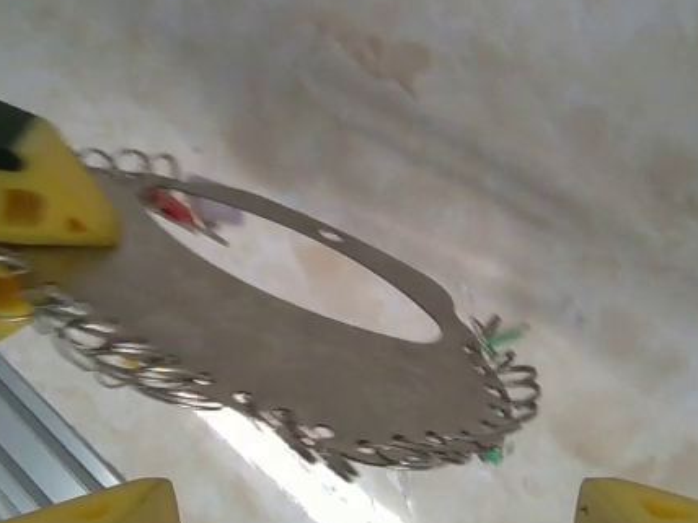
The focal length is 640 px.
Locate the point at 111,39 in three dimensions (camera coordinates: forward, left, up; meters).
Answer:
(0.416, 0.152, 0.142)

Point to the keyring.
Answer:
(325, 357)

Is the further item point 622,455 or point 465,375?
point 622,455

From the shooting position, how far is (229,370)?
150 mm

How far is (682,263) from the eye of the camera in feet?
0.929

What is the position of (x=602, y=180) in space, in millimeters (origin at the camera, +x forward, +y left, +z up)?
(300, -121, 39)

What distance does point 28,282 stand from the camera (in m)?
0.163

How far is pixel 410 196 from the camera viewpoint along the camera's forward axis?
0.331m

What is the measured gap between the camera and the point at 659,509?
7.7 centimetres

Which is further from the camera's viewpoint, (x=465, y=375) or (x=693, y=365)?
(x=693, y=365)

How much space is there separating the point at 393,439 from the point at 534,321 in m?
0.172

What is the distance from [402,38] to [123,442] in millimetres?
274

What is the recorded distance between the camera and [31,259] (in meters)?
0.168

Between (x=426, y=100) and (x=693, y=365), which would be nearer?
(x=693, y=365)

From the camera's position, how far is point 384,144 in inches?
13.43

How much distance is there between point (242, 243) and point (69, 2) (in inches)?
8.66

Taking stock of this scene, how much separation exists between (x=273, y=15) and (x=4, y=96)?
201 millimetres

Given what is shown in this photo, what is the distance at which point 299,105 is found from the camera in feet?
1.189
